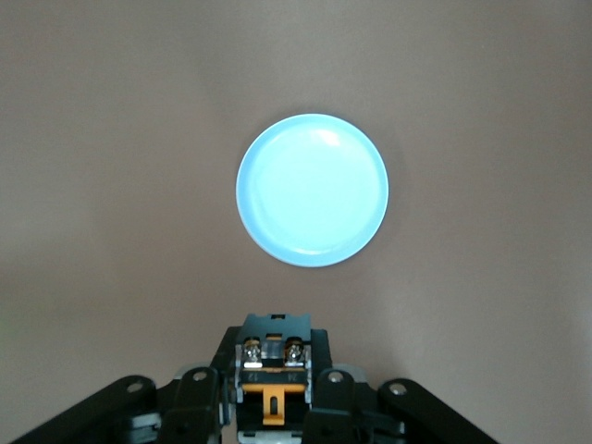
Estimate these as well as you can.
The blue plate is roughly 18.6 cm across.
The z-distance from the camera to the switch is 13.9 cm.
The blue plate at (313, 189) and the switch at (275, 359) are 32.9 cm apart.
